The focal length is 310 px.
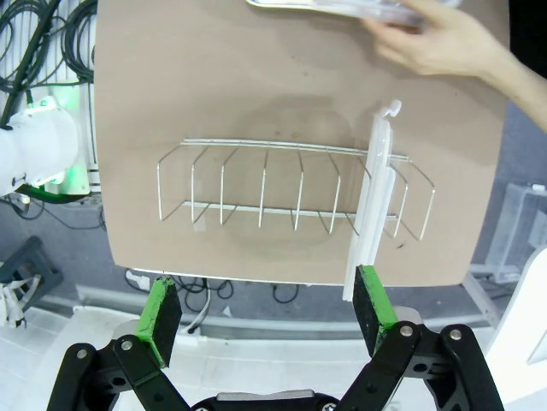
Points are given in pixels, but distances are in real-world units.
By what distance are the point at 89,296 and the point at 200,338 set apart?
0.81 meters

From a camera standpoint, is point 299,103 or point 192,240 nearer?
point 299,103

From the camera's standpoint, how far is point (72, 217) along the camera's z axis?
1590 millimetres

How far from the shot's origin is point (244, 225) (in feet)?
1.42

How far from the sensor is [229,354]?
1685 mm

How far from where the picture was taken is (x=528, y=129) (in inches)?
45.44

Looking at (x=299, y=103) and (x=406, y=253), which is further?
(x=406, y=253)

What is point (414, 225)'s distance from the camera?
1.361 ft

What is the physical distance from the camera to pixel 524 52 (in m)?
0.32

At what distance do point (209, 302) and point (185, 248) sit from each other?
1369 millimetres

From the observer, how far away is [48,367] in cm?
122.7

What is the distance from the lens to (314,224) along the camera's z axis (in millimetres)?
425

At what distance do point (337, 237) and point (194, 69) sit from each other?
0.30m

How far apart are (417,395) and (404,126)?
163.2 centimetres

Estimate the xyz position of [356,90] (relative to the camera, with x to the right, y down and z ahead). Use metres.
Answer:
(0.101, -0.153, 0.366)

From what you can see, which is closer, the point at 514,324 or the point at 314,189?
the point at 314,189

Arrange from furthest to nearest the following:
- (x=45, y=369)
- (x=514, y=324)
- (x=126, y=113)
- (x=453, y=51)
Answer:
(x=45, y=369) → (x=514, y=324) → (x=126, y=113) → (x=453, y=51)

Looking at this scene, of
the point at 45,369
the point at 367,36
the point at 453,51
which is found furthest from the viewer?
the point at 45,369

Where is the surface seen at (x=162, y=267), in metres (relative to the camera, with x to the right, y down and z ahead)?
(-0.182, 0.090, 0.465)

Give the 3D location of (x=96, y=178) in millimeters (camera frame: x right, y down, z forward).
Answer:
(-379, -68, 571)

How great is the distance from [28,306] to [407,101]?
6.699 ft

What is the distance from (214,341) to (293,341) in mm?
491

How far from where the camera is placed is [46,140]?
45.5 centimetres
